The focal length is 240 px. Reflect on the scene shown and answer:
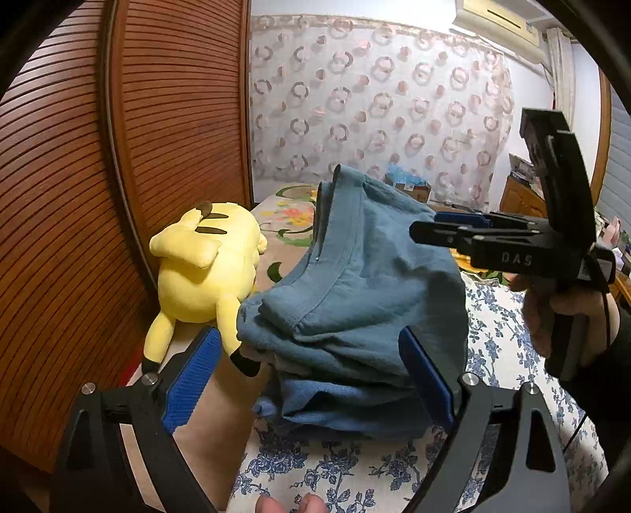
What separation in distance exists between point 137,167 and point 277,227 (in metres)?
0.582

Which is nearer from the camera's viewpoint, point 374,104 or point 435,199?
point 374,104

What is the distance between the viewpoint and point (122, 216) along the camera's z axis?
507 millimetres

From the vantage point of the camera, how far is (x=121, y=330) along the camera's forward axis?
1.732 feet

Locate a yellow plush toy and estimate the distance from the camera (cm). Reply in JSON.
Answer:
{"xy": [205, 268], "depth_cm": 49.0}

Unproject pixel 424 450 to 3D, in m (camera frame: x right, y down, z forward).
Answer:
(0.117, 0.187, 0.176)

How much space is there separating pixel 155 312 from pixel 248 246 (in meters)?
0.398

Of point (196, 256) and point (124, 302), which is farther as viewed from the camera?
point (124, 302)

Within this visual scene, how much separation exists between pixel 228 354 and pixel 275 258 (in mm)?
413

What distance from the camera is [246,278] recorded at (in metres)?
0.575

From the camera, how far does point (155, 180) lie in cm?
58.3

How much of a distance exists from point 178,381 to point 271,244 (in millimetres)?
798

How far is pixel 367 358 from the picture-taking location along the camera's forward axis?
0.482 feet

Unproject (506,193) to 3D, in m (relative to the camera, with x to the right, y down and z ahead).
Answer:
(1.940, -0.717, 1.745)

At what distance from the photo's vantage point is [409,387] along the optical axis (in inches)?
5.97

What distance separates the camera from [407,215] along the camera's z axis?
0.267 meters

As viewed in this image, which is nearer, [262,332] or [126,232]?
[262,332]

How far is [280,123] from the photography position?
1884 mm

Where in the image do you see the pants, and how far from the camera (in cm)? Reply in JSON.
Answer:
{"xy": [355, 316], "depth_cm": 16.9}
